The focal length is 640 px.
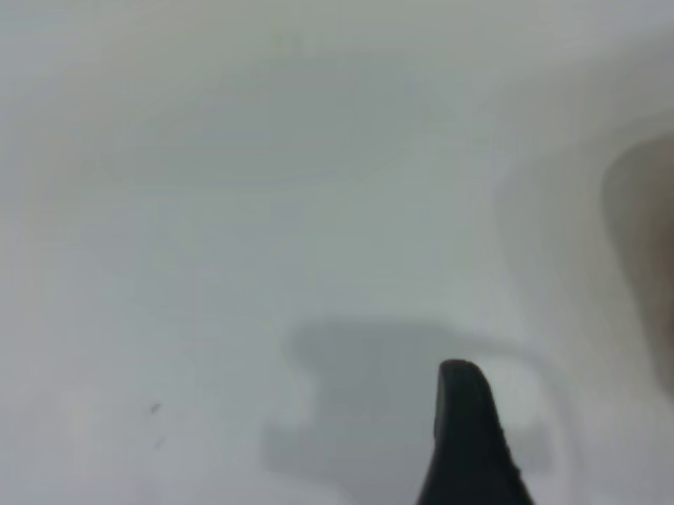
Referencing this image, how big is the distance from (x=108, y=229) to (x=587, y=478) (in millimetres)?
291

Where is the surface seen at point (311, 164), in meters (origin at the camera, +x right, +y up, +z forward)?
(-0.017, 0.050, 0.337)

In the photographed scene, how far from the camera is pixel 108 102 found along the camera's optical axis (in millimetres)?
347

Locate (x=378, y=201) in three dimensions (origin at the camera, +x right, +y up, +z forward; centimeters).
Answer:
(1.8, 3.0, 33.2)

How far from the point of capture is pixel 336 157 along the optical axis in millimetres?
338

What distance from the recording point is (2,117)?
0.34m

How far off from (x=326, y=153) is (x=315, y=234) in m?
0.04

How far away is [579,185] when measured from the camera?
1.086 feet

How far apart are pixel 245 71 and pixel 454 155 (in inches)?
4.78

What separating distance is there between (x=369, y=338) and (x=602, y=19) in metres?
0.21

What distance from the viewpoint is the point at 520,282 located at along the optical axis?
321 millimetres

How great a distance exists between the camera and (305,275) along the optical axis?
324 millimetres

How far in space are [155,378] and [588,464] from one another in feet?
0.85

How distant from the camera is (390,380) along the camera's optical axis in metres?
0.31

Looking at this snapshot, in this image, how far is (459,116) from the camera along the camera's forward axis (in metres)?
0.34

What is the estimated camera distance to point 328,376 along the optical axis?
0.31 metres

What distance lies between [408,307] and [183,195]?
129 mm

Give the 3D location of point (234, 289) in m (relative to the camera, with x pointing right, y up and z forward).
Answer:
(-0.055, -0.015, 0.323)
